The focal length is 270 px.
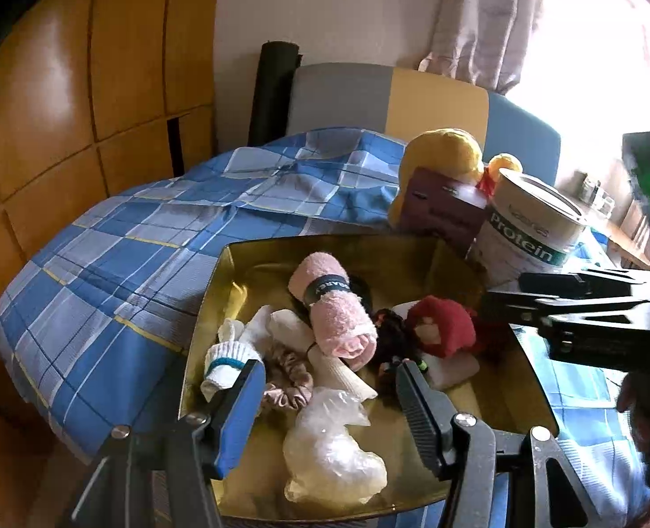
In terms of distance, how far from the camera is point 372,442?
17.8cm

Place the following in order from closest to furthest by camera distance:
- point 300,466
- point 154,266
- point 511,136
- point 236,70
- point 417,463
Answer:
1. point 300,466
2. point 417,463
3. point 154,266
4. point 511,136
5. point 236,70

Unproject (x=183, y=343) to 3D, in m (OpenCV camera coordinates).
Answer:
(-0.149, 0.080, 0.250)

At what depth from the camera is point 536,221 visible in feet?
0.69

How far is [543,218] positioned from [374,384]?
0.23 m

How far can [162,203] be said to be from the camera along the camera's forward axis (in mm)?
528

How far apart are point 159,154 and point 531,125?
1.49m

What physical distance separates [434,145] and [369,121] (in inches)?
27.27

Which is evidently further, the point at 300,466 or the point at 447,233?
the point at 447,233

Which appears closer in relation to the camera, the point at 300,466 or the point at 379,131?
the point at 300,466

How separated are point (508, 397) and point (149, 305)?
0.41 m

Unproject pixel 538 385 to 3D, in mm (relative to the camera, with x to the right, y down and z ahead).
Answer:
(176, 94, 156)

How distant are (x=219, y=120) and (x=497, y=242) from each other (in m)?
1.45

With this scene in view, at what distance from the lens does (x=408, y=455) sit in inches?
6.59

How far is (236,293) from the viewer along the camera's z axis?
0.31m

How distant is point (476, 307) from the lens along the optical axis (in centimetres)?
25.8

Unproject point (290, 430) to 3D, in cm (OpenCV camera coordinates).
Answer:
(-2.4, 11.2, 16.0)

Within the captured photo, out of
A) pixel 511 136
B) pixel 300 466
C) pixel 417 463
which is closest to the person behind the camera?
pixel 300 466

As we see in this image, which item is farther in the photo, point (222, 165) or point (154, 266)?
point (222, 165)

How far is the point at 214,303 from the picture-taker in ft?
0.84

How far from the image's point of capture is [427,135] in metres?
0.34

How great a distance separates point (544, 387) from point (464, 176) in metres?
0.27

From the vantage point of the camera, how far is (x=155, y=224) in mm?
452
